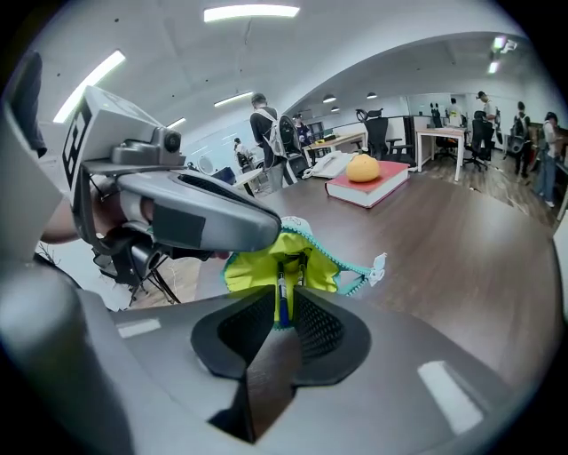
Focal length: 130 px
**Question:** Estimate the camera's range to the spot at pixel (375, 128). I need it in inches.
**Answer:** The spot at pixel (375, 128) is at a depth of 64.1 in.

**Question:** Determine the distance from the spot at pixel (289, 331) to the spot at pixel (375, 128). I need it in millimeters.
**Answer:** The estimated distance from the spot at pixel (375, 128) to the spot at pixel (289, 331) is 2651 mm.

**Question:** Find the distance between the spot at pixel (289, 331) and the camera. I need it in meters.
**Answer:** Relative to the camera, the spot at pixel (289, 331) sits at a depth of 0.153 m.

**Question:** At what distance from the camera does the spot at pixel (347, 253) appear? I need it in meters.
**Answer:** The z-distance from the camera to the spot at pixel (347, 253) is 0.232 m.

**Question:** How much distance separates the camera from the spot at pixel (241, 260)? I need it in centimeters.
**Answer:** The distance between the lens and the spot at pixel (241, 260) is 10.9 cm.

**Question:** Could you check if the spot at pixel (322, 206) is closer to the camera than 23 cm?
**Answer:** No

